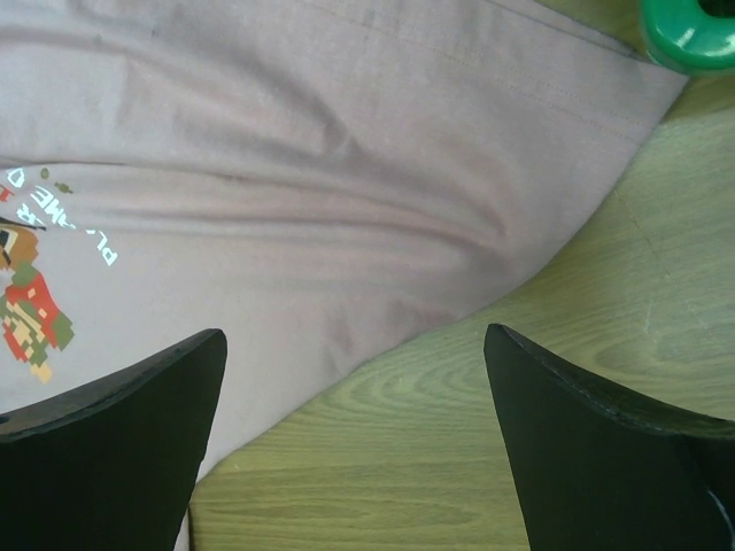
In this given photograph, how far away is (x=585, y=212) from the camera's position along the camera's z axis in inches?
7.44

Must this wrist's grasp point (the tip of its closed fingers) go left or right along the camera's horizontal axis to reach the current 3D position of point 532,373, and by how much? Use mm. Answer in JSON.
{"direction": "right", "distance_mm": 44}

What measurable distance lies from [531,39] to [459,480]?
0.212m

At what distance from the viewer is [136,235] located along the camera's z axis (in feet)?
1.000

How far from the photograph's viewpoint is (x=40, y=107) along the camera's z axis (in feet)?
1.032

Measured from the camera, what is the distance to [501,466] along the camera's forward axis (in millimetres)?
227

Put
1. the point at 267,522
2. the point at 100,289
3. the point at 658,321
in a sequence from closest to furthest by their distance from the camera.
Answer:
the point at 658,321 < the point at 267,522 < the point at 100,289

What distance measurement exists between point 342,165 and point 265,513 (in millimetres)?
236

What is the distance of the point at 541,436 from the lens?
0.103 meters

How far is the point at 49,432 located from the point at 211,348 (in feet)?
0.219

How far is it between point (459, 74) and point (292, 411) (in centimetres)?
20.8

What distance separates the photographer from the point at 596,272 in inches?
7.55

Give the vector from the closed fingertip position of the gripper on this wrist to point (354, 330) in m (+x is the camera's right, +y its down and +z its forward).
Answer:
(-0.003, 0.009, 0.098)

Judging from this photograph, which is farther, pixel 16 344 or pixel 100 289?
pixel 16 344

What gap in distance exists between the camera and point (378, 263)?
234mm

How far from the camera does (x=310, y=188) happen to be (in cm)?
24.2

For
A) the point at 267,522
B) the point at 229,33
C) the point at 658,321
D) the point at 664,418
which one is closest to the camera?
the point at 664,418

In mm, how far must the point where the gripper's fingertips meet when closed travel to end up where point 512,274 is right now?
93

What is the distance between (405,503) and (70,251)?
29.8cm

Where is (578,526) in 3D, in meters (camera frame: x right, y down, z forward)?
(0.040, 0.047, 0.085)

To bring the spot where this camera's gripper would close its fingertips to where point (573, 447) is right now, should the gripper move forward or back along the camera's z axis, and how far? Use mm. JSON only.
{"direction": "back", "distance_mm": 63}

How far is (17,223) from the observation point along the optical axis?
1.177ft

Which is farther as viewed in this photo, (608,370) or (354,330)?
(354,330)

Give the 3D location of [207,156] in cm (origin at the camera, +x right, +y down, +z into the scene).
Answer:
(-9.6, -7.2, 26.6)

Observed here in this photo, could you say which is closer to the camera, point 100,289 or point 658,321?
point 658,321

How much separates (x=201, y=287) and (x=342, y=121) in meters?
0.141

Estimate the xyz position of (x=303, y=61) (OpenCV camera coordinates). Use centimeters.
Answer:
(-3.3, -11.0, 22.9)
